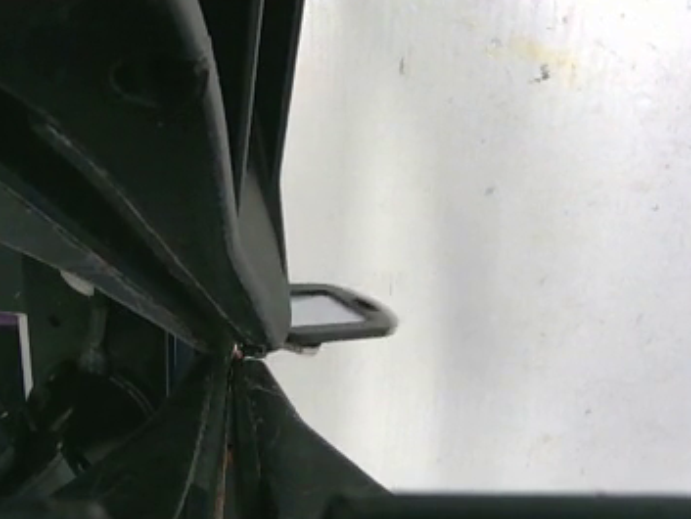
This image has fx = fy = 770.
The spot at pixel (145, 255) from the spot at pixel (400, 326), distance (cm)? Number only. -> 22.7
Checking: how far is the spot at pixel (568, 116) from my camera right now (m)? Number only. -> 0.293
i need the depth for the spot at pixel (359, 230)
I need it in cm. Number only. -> 31.6
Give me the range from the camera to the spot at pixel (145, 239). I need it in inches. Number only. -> 4.1
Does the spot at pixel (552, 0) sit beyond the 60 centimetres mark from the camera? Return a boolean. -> false
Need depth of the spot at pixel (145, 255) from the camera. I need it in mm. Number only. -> 108
